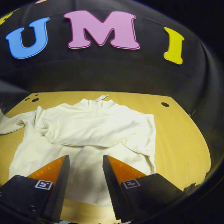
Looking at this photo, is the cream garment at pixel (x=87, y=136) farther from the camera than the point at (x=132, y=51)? Nope.
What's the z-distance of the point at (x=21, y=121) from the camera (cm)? The depth is 30.8 centimeters.
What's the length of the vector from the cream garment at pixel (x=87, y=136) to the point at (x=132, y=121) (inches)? About 7.9 inches.
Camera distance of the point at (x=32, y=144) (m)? Roughly 0.245 meters from the viewpoint.
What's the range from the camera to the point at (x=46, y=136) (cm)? Roughly 28.8 centimeters.
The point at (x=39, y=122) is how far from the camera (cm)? The camera is 33.9 centimeters from the point at (x=39, y=122).
